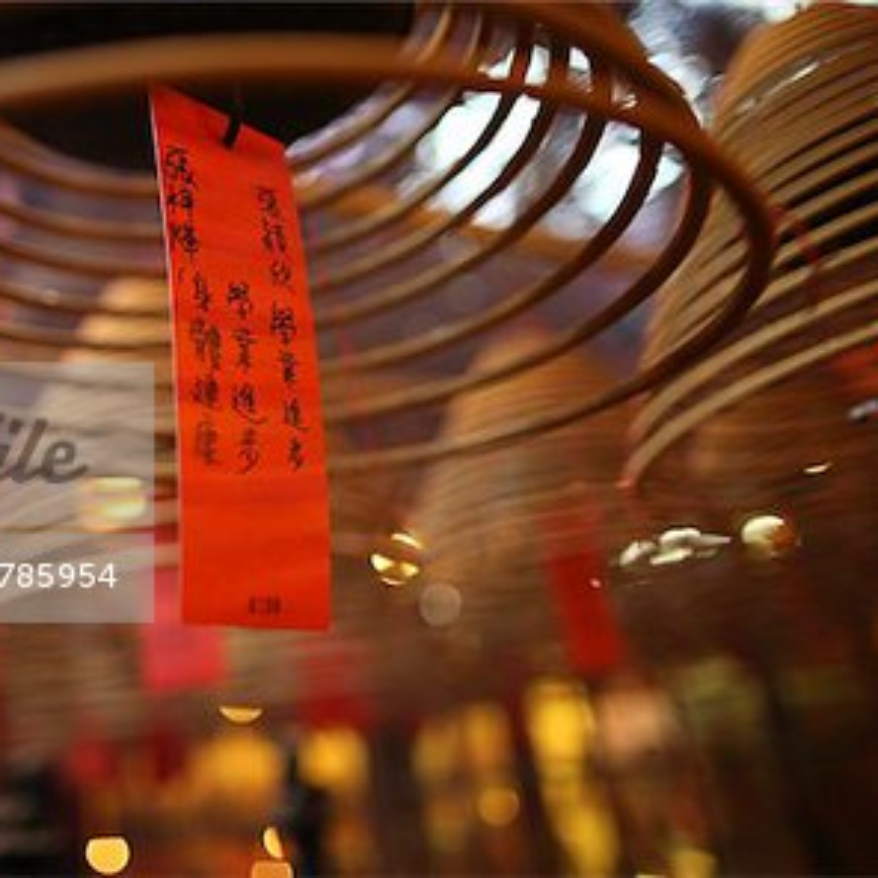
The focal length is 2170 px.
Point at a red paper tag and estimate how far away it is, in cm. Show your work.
Pixel: (241, 378)
Endpoints: (212, 111), (265, 627)
Size in the image = sqrt((265 - 212)^2 + (627 - 111)^2) = 519 px
Real size ≈ 19.0 cm
Distance from the camera = focal length * real size / size in the image = 2170 * 19.0 / 519 = 79.4 cm
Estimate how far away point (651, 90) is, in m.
0.74
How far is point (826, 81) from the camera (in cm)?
104.5
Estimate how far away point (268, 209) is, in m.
0.82
